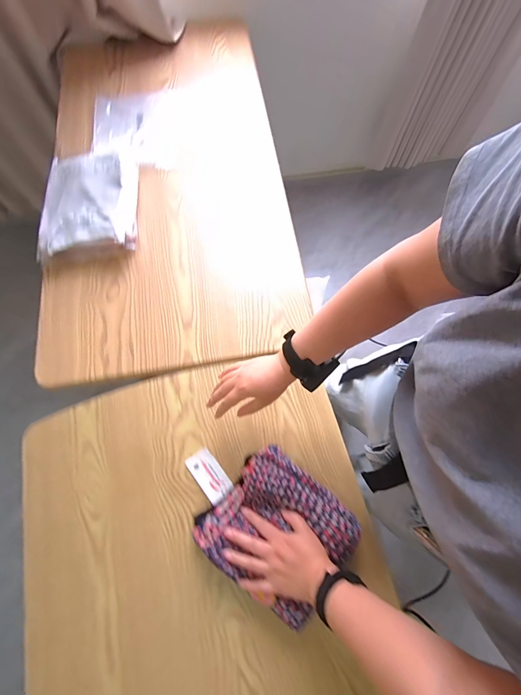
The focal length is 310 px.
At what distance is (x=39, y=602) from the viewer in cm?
51.4

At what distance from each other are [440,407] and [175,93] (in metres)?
1.103

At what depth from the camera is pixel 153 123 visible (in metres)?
0.891

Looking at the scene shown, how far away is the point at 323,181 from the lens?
1.609 metres

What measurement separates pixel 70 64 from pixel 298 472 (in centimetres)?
139.7

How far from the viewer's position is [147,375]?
630 millimetres

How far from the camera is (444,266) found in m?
0.252

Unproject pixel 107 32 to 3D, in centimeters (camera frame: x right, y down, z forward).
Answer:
(-47.3, -97.2, 95.2)

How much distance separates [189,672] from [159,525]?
206mm

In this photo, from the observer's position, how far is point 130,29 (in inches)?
37.23

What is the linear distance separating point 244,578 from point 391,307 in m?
0.454

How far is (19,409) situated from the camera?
149.8cm

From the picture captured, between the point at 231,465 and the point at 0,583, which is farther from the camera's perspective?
the point at 0,583

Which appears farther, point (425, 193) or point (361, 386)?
point (425, 193)

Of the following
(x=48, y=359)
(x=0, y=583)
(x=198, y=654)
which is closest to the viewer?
(x=198, y=654)

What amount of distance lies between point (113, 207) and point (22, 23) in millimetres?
762

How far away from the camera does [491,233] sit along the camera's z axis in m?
0.199

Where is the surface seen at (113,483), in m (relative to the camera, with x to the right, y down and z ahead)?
(-0.271, 0.250, 0.566)

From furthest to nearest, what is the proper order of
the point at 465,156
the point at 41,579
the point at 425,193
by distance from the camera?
the point at 425,193
the point at 41,579
the point at 465,156

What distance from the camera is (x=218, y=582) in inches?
20.32

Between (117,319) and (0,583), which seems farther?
(0,583)

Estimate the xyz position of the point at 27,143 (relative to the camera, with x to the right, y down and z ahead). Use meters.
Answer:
(-0.899, -0.787, 1.187)
